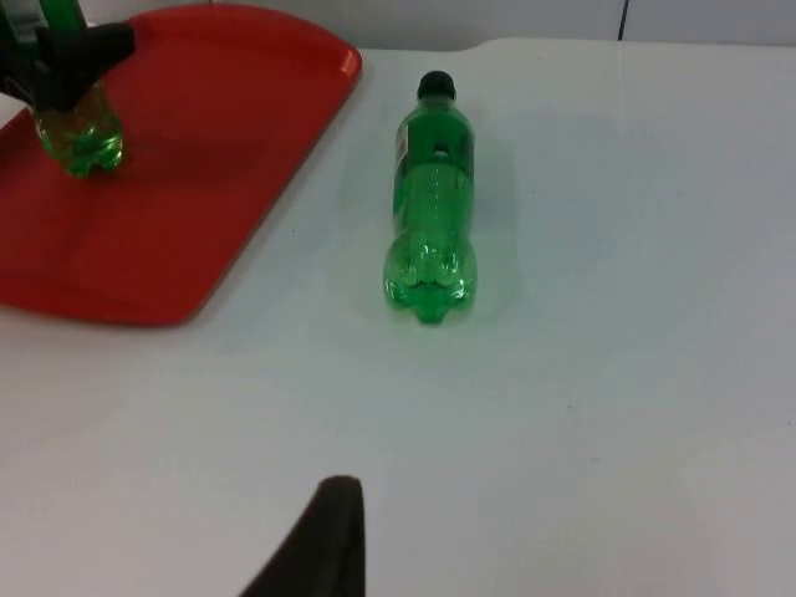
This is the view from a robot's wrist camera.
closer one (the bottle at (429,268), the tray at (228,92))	bottle
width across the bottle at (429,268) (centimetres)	5.7
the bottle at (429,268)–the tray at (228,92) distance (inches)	12.8
